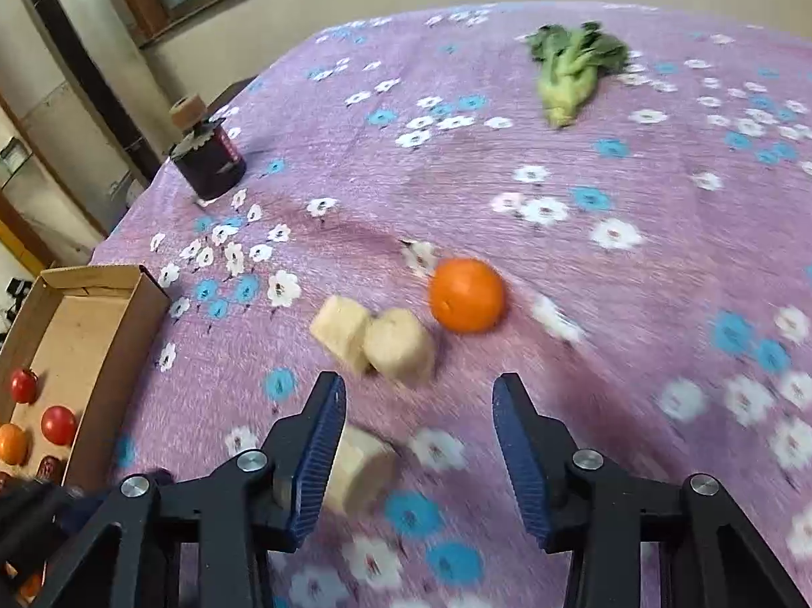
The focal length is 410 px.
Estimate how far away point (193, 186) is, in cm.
33.4
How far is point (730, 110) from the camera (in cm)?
23.5
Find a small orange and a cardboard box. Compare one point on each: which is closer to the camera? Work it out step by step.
Small orange: at (467, 294), depth ≈ 17.0 cm
Cardboard box: at (85, 327), depth ≈ 27.0 cm
Comparison: 17.0 < 27.0
Answer: small orange
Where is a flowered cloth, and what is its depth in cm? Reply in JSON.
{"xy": [715, 258], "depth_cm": 17.0}
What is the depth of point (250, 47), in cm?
136.5
